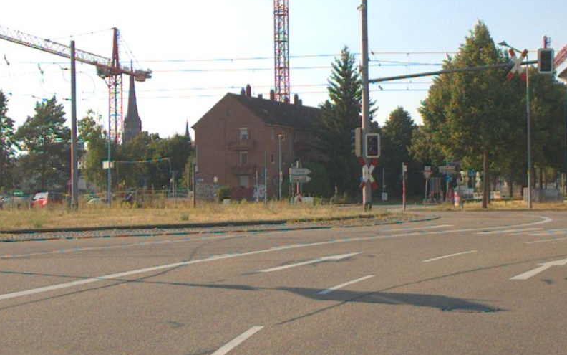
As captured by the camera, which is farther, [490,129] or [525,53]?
[490,129]

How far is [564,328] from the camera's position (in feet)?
40.6

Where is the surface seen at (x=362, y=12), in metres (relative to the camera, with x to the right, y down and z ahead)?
(3.32, -6.57, 48.64)

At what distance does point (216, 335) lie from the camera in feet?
38.3

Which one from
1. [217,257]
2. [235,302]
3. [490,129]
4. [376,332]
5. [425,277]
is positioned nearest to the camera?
[376,332]

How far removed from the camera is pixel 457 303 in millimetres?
14868

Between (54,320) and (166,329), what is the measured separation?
1.61 m

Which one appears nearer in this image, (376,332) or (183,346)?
(183,346)

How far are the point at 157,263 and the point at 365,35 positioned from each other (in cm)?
2843

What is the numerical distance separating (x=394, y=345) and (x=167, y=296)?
551 centimetres

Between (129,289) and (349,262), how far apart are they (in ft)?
18.1

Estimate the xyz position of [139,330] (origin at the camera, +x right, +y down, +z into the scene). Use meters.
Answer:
(-1.54, 1.55, 12.33)

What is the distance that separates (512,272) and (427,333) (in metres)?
7.86

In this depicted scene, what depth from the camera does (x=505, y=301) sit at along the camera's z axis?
14.9 metres

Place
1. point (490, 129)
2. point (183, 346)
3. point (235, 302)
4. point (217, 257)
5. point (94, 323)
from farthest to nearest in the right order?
point (490, 129)
point (217, 257)
point (235, 302)
point (94, 323)
point (183, 346)

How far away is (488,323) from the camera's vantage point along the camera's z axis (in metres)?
12.8

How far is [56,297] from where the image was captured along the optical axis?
1574 centimetres

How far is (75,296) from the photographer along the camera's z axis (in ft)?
52.2

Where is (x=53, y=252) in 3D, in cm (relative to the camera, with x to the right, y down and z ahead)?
(-487, 152, 2438)

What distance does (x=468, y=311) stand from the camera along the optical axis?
14103 millimetres

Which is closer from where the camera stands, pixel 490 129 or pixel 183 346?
pixel 183 346

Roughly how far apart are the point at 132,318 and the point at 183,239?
625 inches

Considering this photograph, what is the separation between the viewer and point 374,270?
2004cm
